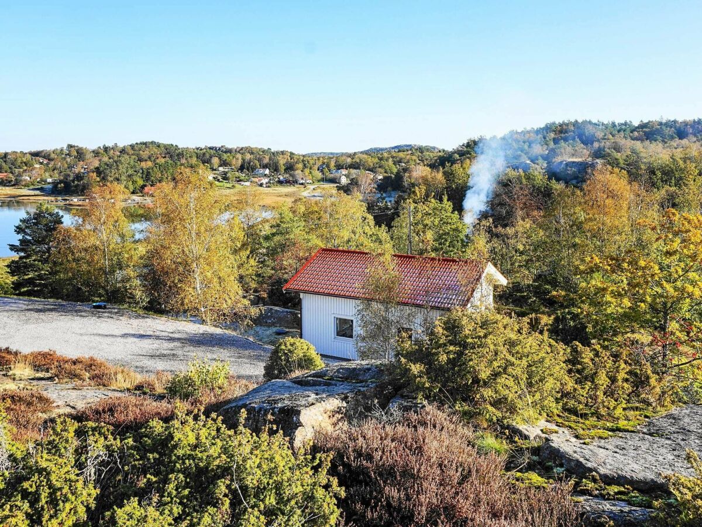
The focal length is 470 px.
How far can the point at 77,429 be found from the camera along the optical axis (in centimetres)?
534

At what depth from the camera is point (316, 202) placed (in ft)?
123

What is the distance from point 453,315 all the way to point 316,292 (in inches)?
505

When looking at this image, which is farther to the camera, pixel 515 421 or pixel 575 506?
pixel 515 421

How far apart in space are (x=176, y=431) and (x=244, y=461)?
2.56ft

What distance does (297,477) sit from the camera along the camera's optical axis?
347 cm

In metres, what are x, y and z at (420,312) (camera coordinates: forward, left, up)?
(17.14, -2.53, -1.79)

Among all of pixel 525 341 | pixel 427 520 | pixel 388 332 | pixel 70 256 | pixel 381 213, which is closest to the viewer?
pixel 427 520

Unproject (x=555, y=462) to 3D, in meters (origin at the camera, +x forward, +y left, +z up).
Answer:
(4.90, -2.11, -2.05)

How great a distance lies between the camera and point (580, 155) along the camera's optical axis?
64.9 meters

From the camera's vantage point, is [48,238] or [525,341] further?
[48,238]

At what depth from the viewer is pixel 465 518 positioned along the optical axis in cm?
347

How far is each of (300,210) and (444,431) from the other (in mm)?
32685

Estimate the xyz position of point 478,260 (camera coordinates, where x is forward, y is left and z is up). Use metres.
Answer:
(19.45, -5.22, 0.13)

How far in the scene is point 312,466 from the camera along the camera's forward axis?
4332 mm

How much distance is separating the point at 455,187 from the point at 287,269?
96.2ft

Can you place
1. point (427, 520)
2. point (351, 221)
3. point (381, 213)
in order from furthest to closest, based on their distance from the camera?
point (381, 213), point (351, 221), point (427, 520)

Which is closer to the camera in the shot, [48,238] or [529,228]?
[529,228]

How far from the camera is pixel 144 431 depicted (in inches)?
167

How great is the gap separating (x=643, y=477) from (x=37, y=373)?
506 inches

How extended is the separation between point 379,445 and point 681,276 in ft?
34.8

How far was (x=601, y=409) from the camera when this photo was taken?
21.7 feet

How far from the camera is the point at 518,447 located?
528 cm
